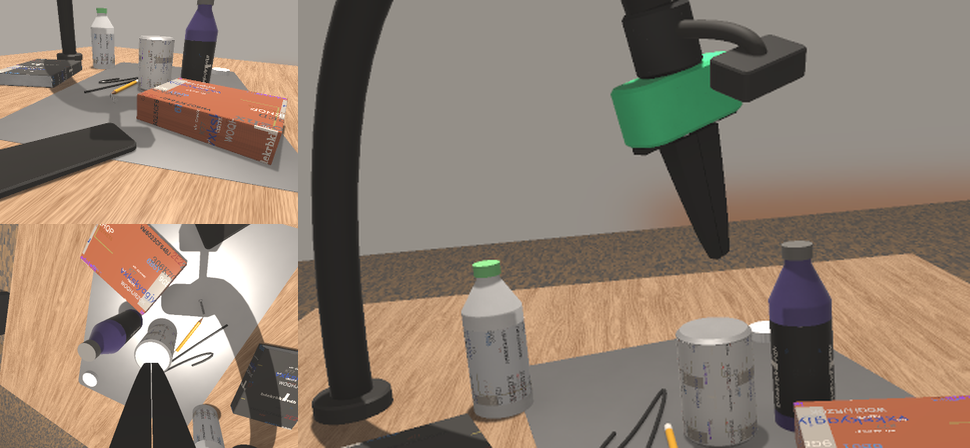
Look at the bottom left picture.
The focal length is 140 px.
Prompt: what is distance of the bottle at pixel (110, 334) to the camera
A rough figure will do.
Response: It's about 9in away.

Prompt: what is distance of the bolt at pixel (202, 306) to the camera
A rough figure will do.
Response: It's about 12in away.

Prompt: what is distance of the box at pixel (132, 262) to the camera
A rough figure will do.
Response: It's about 11in away.

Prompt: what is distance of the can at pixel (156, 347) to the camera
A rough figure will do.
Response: It's about 10in away.

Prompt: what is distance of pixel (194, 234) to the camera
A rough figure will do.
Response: It's about 11in away.

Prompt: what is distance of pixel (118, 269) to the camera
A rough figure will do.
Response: It's about 12in away.

